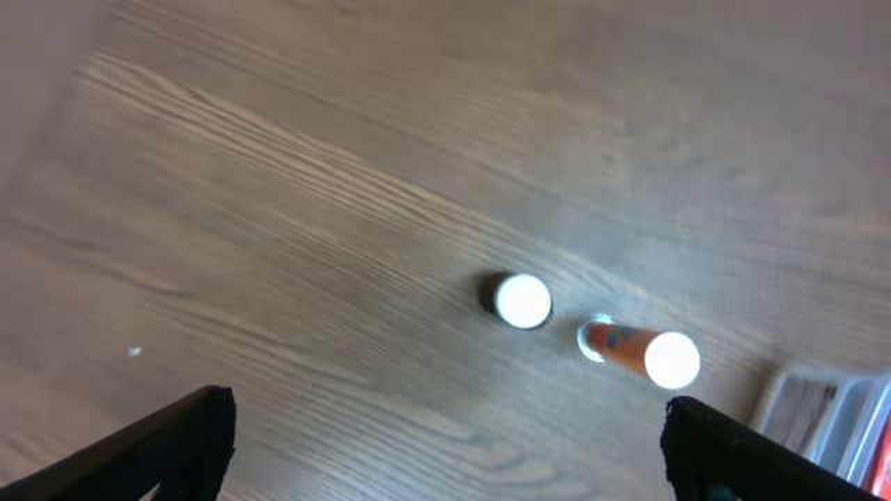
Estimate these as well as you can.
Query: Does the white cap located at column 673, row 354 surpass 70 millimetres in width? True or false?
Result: False.
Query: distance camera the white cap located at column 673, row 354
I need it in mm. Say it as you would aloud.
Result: Two hundred twenty-six millimetres.
